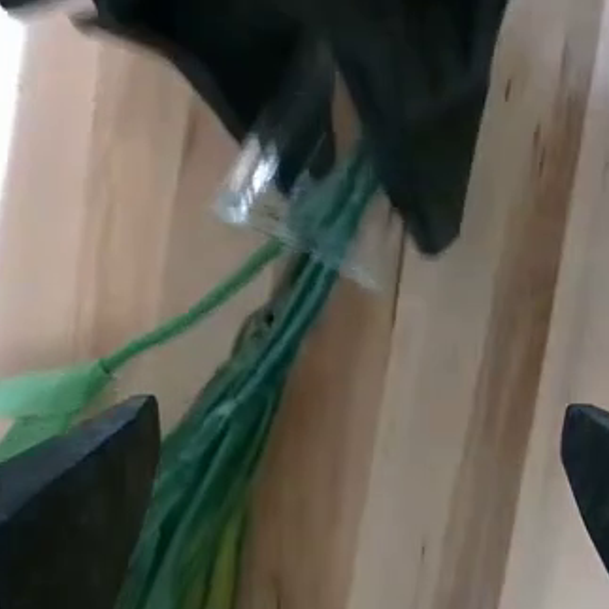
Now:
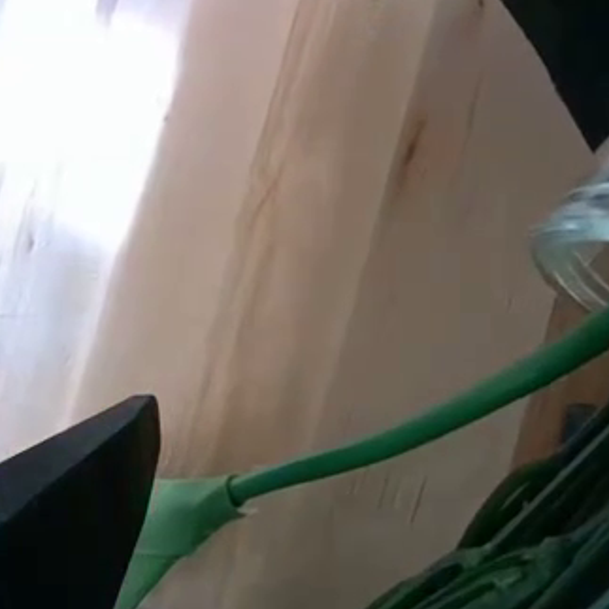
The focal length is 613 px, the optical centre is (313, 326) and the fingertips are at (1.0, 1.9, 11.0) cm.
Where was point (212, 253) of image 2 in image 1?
[69, 213]
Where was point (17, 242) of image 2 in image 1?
out of view
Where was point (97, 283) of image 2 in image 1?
out of view
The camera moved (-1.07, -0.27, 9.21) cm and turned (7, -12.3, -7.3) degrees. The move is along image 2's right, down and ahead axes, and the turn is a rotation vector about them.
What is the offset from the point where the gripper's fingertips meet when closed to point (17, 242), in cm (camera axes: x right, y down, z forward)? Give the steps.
In image 1: out of view, so can't triangulate
Depth by eye ≈ 22.7 cm
Right of the camera = (x - centre x) × depth / focal length = (17 - 313) × 22.7 / 613 = -11.0 cm
Down from the camera = (y - centre y) × depth / focal length = (242 - 326) × 22.7 / 613 = -3.1 cm
From the fingertips = (right, down, depth) - fingertips = (-11.0, -3.1, 22.7) - (1.0, 1.9, 11.0) = (-12.0, -5.0, 11.7) cm
Between the fingers? no
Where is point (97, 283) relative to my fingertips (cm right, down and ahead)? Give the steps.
In image 1: out of view, so can't triangulate
Depth by eye ≈ 19.4 cm
Right of the camera = (x - centre x) × depth / focal length = (97 - 313) × 19.4 / 613 = -6.8 cm
Down from the camera = (y - centre y) × depth / focal length = (283 - 326) × 19.4 / 613 = -1.4 cm
From the fingertips = (right, down, depth) - fingertips = (-6.8, -1.4, 19.4) - (1.0, 1.9, 11.0) = (-7.8, -3.3, 8.4) cm
Between the fingers? no
